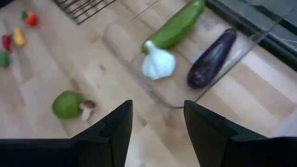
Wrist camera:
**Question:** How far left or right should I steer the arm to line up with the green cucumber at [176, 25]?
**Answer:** 4.4 centimetres right.

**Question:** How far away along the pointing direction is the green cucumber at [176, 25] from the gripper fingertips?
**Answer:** 21.1 centimetres.

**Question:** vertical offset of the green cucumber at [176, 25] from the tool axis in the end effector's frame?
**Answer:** 5.7 centimetres up.

